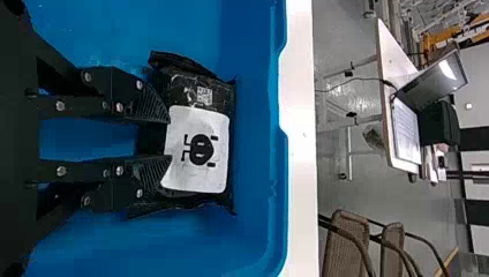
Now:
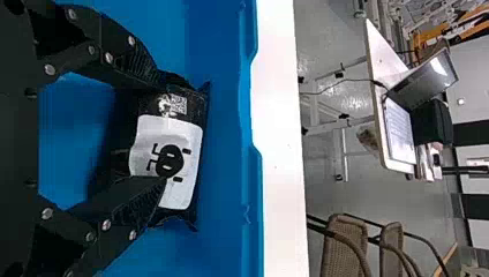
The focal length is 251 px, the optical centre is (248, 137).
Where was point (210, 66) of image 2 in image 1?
[241, 56]
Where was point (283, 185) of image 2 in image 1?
[297, 172]
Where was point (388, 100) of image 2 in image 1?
[396, 100]
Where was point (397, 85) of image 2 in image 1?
[406, 86]
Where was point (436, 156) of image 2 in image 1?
[441, 158]
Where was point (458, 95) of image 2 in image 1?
[466, 99]
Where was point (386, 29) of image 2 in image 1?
[396, 30]
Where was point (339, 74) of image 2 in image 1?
[349, 73]
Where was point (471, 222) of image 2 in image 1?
[473, 228]
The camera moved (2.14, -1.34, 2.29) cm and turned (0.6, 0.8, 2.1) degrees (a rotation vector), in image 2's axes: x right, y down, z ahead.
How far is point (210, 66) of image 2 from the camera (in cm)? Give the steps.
Match in image 1: (241, 56)
Lens distortion: small
With the camera's turn undone = (241, 56) rotated by (-0.6, -0.8, -2.1) degrees = (235, 59)
Parallax in x = 235 - 210 = 25 px
Pixels from centre = 235 - 248 = -13 px
Depth = (focal length * move right - pixels from centre * move ahead) / parallax = (251 * 2.14 - (-13) * 2.29) / 25 = (537.14 - (-29.77)) / 25 = 566.91 / 25 = 22.7 cm
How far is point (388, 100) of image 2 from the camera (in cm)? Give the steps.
Match in image 1: (396, 100)
Lens distortion: small
With the camera's turn undone = (396, 100) rotated by (-0.6, -0.8, -2.1) degrees = (390, 98)
Parallax in x = 390 - 388 = 2 px, too small to triangulate
Depth by eye ~ 94.2 cm
